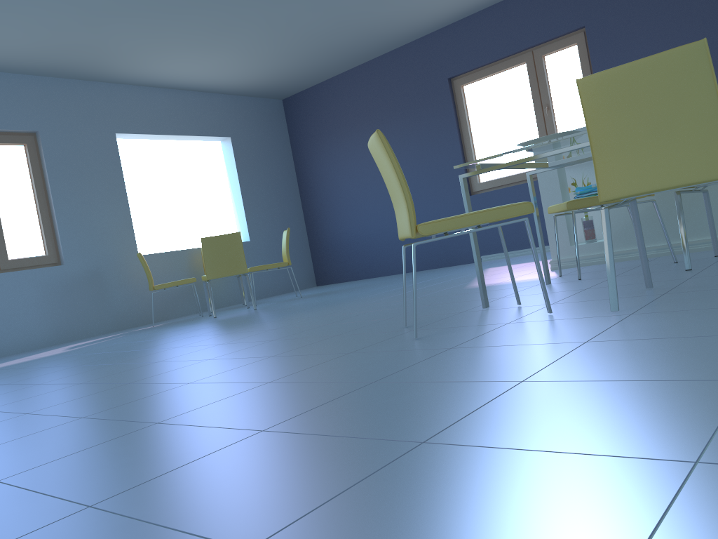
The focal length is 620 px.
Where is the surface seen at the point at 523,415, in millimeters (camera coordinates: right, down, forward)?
(270, 239, 1019)

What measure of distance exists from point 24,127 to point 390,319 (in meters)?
4.58

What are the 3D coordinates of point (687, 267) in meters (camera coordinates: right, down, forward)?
(1.34, -0.01, 2.54)

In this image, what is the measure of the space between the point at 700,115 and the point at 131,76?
5.85m

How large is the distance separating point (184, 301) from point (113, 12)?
2998 millimetres

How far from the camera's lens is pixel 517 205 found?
2.03m

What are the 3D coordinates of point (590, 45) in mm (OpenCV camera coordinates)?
(2085, -2022, 5613)

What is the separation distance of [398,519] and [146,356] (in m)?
2.63

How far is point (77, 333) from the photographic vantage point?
5.81 meters

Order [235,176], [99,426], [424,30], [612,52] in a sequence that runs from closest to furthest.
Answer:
[99,426]
[612,52]
[424,30]
[235,176]

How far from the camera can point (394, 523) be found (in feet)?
2.31

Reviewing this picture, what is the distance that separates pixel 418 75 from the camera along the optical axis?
22.3 ft

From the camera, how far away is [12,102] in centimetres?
563

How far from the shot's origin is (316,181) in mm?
7988

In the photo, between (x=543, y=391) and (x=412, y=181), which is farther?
(x=412, y=181)

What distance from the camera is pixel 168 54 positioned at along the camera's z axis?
19.3 ft

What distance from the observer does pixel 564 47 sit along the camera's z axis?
19.0 ft

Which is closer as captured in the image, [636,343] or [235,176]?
[636,343]

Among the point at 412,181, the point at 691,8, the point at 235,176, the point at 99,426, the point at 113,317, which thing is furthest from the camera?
the point at 235,176

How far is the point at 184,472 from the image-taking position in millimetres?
1045

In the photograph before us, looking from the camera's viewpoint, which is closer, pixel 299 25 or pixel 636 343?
pixel 636 343

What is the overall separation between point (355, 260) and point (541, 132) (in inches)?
109

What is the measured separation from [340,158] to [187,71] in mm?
2091
